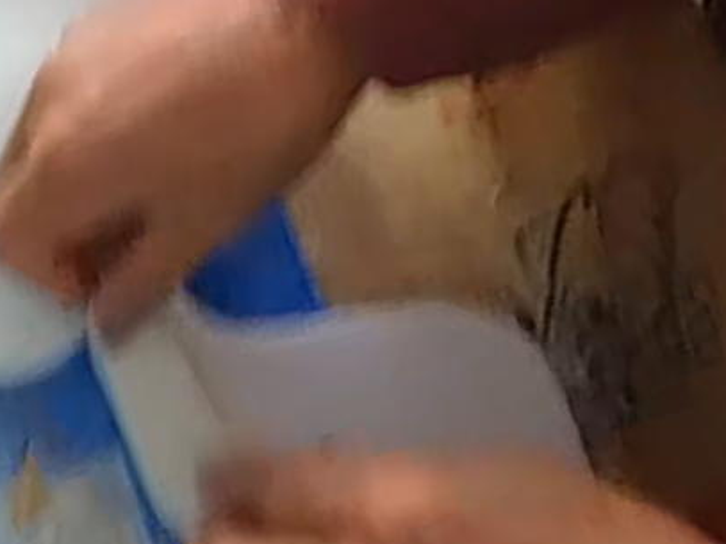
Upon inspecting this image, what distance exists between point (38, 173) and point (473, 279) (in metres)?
0.218

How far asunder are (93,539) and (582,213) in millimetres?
216

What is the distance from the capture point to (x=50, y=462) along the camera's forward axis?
0.403 m

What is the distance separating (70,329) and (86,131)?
0.089 metres

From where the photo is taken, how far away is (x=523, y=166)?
20.49 inches

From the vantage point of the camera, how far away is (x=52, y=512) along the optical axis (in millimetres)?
399

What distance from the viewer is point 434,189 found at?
521 mm

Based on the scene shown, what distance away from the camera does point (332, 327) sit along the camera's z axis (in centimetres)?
42.4

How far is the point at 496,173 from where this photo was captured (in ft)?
1.707

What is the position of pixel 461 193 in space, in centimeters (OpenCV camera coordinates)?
(3.9, -3.2, 52.1)

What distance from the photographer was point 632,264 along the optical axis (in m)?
0.466

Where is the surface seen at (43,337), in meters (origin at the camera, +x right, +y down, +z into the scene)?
(-0.102, 0.021, 0.408)

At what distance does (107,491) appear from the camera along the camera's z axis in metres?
0.404

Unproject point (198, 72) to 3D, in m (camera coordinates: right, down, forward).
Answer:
(-0.044, -0.054, 0.343)

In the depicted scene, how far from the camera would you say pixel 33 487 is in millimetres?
400
